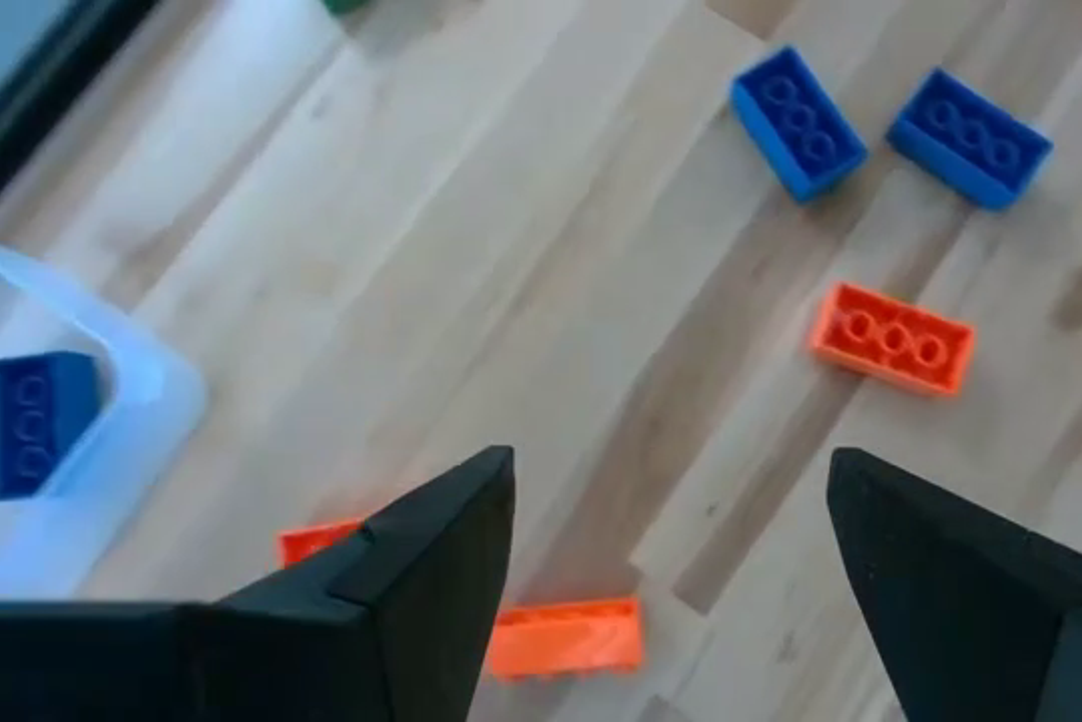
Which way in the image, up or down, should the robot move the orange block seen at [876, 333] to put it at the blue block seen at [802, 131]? up
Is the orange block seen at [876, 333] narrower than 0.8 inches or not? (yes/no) no
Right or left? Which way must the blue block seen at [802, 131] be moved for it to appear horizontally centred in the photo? left
